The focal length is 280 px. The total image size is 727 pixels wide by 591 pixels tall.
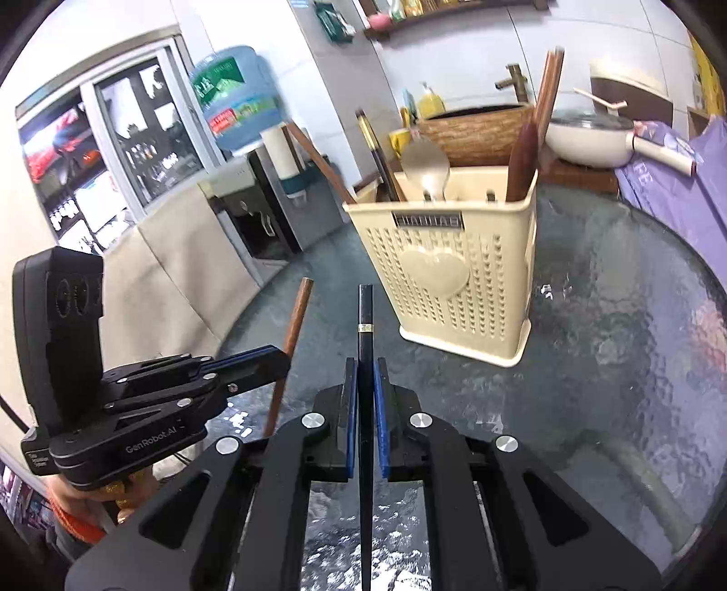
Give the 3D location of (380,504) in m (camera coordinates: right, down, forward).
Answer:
(0.013, 0.164, 0.172)

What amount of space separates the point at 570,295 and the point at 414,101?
42.50 inches

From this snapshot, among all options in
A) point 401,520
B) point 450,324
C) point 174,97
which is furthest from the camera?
point 174,97

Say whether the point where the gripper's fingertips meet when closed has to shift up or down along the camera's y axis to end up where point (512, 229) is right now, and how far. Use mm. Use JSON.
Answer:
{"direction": "up", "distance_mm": 74}

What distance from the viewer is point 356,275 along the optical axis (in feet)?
1.433

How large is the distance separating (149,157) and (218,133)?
383mm

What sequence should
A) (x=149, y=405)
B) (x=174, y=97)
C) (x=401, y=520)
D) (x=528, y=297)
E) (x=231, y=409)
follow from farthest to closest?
(x=174, y=97)
(x=231, y=409)
(x=528, y=297)
(x=401, y=520)
(x=149, y=405)

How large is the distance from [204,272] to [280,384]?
3.379 feet

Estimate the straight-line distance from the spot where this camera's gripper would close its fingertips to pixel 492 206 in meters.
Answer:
0.112

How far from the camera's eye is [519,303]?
18.1 cm

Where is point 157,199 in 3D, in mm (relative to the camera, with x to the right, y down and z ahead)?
(-824, -377, 849)

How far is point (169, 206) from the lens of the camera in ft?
2.746

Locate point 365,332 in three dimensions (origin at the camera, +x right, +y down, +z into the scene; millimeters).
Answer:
(1, 17, 126)

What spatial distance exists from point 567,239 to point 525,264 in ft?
0.858

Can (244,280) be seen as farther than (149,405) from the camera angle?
Yes

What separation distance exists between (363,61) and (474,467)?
4.037 feet

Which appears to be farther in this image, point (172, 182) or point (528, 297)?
point (172, 182)

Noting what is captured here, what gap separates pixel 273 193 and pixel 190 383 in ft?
2.727

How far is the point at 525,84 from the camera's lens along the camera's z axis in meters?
0.651

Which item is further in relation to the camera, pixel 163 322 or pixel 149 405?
pixel 163 322

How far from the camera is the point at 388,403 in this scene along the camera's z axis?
87 mm

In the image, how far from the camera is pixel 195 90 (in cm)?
65.7

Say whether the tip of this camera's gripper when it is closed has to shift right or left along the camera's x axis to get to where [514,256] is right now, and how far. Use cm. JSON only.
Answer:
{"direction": "right", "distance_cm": 9.3}

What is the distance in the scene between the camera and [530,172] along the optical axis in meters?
0.121

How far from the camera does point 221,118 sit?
71.5 centimetres

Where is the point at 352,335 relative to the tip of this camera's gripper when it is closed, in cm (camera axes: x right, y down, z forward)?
(-1.4, 1.5, 20.7)

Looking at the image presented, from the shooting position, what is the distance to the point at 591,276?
0.260 meters
